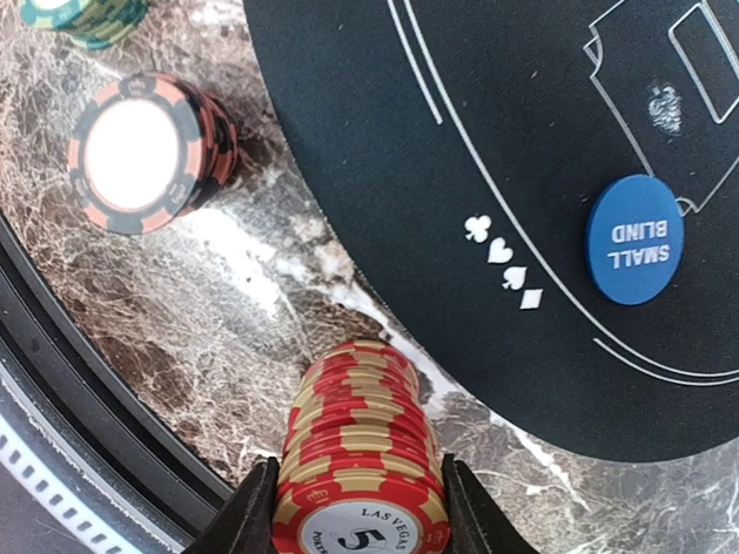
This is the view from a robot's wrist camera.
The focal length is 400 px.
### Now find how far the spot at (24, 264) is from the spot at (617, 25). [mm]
about 249 mm

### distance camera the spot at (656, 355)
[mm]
about 143 mm

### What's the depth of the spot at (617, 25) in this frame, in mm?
about 109 mm

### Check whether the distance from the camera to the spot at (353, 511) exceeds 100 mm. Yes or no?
no

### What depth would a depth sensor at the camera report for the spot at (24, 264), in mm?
about 122 mm

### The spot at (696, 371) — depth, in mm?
about 147 mm

